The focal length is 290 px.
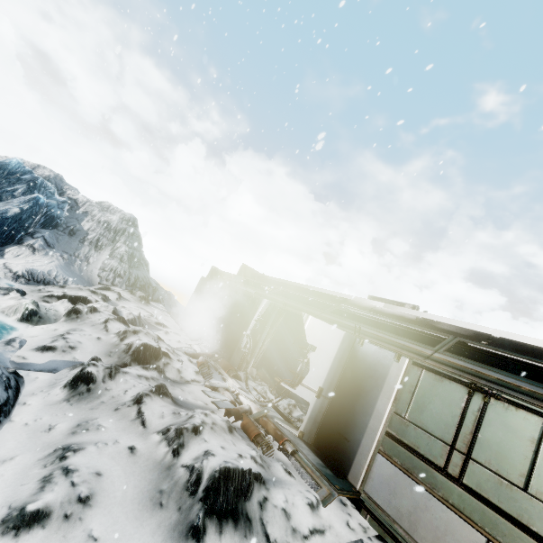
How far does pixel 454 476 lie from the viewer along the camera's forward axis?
447 centimetres

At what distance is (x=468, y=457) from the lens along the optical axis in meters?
4.44

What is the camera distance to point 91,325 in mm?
9073

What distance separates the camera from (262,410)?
719cm

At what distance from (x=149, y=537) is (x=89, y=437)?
5.96 ft

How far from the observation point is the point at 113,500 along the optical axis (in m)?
3.61

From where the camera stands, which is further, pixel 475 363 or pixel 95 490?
pixel 475 363

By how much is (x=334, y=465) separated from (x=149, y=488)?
3900mm

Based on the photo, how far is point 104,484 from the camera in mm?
3731

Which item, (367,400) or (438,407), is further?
(367,400)

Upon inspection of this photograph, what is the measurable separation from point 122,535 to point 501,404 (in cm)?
540

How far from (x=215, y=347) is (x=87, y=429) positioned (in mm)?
7072

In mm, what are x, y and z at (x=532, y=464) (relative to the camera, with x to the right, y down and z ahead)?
(3478, 2574, 3919)

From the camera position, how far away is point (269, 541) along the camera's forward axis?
156 inches

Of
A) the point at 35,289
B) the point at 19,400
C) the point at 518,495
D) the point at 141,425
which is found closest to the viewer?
the point at 518,495

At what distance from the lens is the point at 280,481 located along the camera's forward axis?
492 cm

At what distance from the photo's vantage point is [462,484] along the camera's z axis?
4.35 metres

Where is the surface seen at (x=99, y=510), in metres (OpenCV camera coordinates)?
(-2.06, 2.86, 3.44)

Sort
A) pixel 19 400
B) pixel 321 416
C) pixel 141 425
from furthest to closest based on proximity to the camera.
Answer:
pixel 321 416
pixel 19 400
pixel 141 425

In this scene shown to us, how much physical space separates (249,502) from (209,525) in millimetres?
679

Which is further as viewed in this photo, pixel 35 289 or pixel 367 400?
pixel 35 289

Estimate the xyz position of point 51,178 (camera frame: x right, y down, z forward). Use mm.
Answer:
(-15563, -6535, 20099)

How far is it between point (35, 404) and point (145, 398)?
1.90 m
